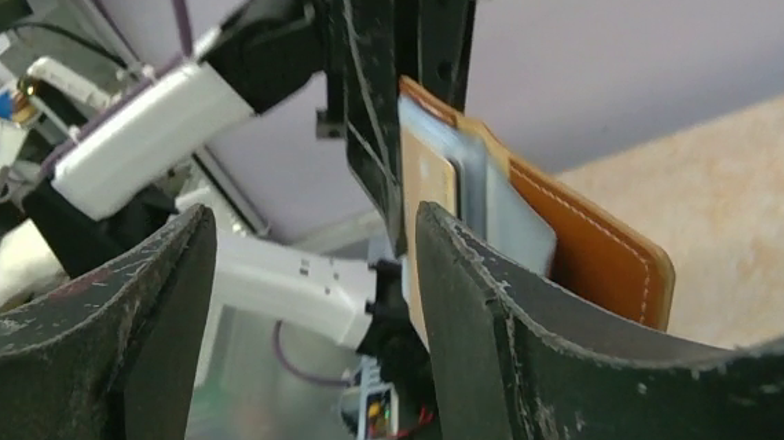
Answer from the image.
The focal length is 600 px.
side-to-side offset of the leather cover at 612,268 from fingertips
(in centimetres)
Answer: 6.9 cm right.
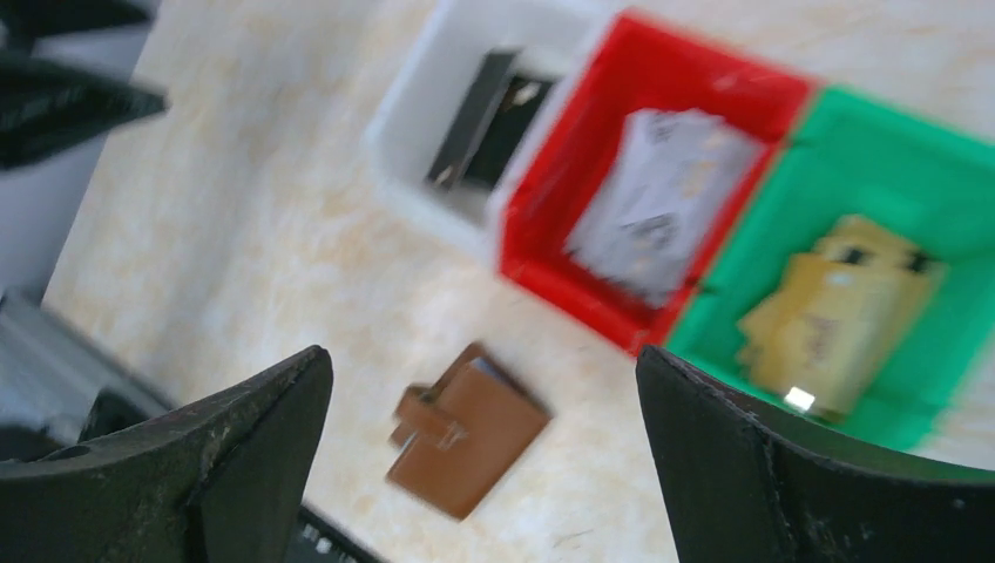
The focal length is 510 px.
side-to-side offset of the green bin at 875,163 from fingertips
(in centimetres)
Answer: 22.0 cm right.
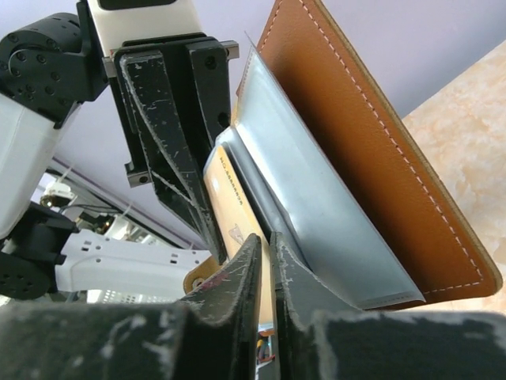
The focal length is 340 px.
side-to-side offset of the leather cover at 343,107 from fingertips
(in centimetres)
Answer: 3.0 cm right.
